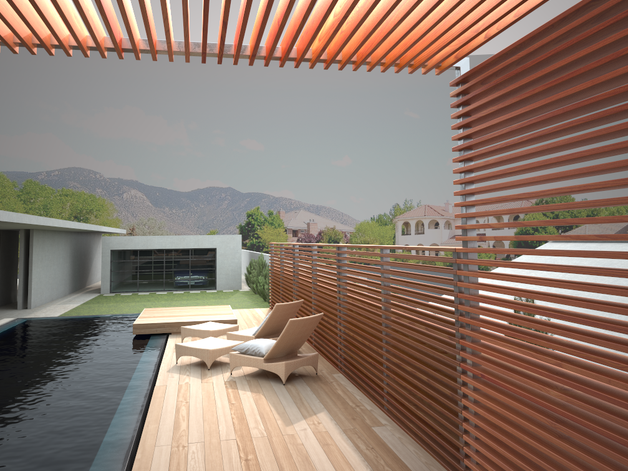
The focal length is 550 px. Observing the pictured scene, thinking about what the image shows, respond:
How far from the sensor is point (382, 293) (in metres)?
6.01

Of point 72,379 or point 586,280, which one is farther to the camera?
point 586,280

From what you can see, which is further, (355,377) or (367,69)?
(355,377)

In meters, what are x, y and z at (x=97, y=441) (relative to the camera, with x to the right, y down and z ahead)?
(-1.99, 1.89, 5.25)

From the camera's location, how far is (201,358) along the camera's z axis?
317 inches

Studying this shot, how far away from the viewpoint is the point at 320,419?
5764 mm

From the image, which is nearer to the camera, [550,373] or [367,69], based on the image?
[550,373]

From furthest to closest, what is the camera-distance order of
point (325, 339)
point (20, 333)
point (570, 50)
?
1. point (20, 333)
2. point (325, 339)
3. point (570, 50)

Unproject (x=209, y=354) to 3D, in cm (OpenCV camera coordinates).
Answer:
(-147, 167, 794)

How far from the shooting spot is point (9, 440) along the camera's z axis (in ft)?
17.4

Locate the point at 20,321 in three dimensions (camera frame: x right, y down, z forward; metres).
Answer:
(-6.88, 2.01, 13.13)

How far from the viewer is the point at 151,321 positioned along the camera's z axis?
11.1m

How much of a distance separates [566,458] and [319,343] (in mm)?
6009

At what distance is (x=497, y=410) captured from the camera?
3711 millimetres

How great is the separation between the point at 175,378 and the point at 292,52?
5.13m

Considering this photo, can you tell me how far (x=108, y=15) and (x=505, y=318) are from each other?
303 centimetres

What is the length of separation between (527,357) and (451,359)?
846 millimetres

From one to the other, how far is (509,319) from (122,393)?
16.5 ft

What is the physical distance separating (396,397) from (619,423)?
3063 millimetres

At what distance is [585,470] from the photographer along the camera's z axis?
2.93 metres

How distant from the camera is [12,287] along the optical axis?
76.3 feet

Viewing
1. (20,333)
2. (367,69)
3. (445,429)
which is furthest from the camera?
(20,333)

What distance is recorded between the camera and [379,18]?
3.11 m
